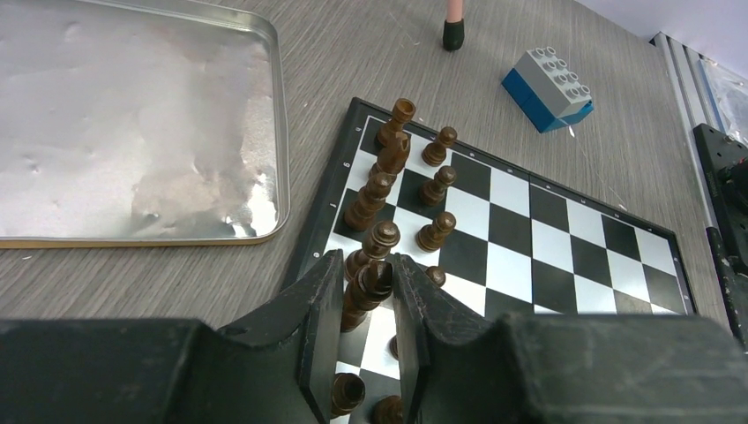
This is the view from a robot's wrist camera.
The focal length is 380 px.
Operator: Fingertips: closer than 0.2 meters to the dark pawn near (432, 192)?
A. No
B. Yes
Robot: B. Yes
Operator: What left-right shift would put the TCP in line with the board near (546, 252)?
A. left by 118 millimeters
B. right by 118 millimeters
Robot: B. right by 118 millimeters
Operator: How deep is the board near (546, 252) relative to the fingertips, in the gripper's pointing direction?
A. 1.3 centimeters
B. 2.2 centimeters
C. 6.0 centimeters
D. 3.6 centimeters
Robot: C. 6.0 centimeters
